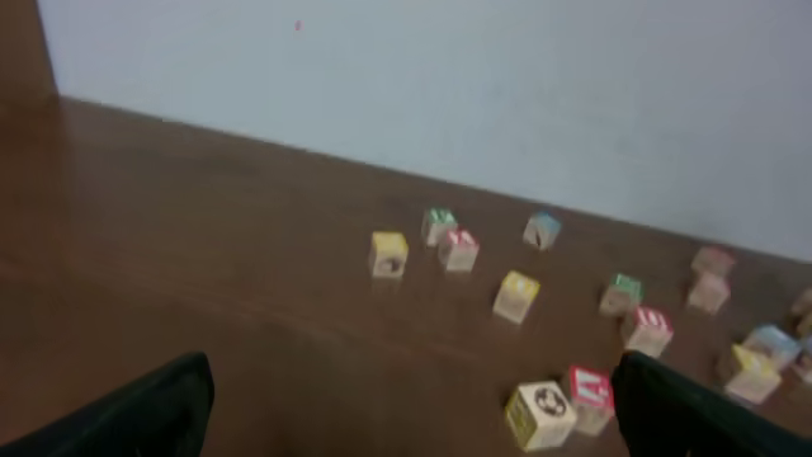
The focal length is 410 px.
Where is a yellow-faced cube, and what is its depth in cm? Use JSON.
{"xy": [390, 248], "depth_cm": 38.1}
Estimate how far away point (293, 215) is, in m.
0.452
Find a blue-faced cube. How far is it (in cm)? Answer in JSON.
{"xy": [542, 229], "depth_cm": 49.2}
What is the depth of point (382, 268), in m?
0.386
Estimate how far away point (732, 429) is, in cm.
6.1
